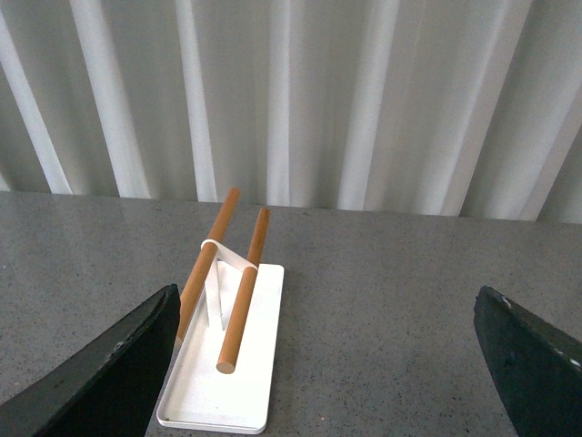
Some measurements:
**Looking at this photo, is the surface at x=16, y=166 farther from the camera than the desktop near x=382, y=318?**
Yes.

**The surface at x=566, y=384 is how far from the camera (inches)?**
2.8

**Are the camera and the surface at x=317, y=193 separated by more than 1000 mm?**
No.

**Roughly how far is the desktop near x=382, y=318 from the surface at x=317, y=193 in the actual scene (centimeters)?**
31.7

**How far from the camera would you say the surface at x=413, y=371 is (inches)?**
16.1

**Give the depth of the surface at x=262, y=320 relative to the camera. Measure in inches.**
18.3

